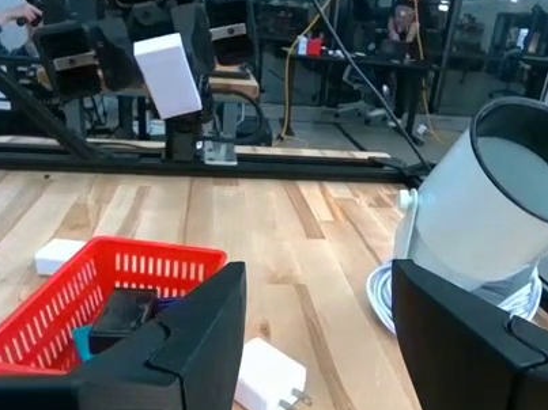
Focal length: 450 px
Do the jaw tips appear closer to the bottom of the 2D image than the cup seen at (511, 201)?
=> Yes.
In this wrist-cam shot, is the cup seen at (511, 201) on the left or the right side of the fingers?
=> Right!
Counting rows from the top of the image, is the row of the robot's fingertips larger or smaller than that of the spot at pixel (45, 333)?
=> The row number is smaller for the robot's fingertips.
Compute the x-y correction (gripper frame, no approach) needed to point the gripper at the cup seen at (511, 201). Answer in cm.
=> The gripper should go 13.0 centimetres to the right and 3.7 centimetres down.
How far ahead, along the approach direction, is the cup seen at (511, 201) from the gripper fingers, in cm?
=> Around 16.5 centimetres to go.
